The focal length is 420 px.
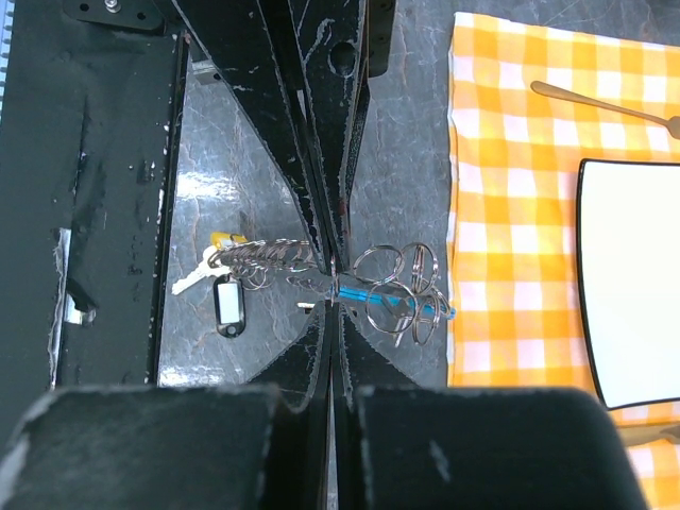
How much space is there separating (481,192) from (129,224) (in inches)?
11.23

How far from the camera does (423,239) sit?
350mm

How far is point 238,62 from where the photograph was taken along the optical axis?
4.35 inches

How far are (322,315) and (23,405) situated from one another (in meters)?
0.269

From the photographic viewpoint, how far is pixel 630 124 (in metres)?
0.396

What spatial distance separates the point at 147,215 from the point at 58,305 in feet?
0.287

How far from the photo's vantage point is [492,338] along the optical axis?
346 mm

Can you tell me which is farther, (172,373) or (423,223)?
(423,223)

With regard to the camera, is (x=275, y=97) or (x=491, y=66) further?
(x=491, y=66)

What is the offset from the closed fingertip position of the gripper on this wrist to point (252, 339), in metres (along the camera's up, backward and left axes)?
(-0.043, -0.168, 0.064)

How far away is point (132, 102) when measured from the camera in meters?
0.315

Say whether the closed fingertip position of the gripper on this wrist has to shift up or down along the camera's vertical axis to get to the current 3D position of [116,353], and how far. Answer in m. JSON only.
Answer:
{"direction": "down", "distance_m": 0.049}

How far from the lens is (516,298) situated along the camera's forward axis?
355mm

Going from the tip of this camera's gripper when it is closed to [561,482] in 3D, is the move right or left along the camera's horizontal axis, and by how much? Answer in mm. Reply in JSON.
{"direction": "right", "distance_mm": 18}

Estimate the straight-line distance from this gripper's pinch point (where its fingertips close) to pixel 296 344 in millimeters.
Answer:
43

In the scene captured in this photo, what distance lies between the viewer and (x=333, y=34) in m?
0.107

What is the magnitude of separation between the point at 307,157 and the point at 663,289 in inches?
15.34

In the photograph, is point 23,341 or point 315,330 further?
point 23,341

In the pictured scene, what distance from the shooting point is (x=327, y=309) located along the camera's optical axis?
142 millimetres

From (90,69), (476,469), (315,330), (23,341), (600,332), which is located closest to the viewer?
(476,469)

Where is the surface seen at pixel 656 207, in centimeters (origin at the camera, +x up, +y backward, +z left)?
(4.4, -37.6, -29.1)

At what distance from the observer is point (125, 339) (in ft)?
0.982

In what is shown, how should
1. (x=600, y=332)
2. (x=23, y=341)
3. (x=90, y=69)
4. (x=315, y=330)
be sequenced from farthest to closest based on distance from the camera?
1. (x=600, y=332)
2. (x=90, y=69)
3. (x=23, y=341)
4. (x=315, y=330)

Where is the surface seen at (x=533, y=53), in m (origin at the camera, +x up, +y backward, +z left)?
(0.187, -0.380, -0.181)

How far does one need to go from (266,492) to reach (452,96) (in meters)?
0.381

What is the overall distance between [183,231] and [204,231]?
0.016 meters

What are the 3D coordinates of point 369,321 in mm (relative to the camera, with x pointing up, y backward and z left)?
(-50, -318, -24)
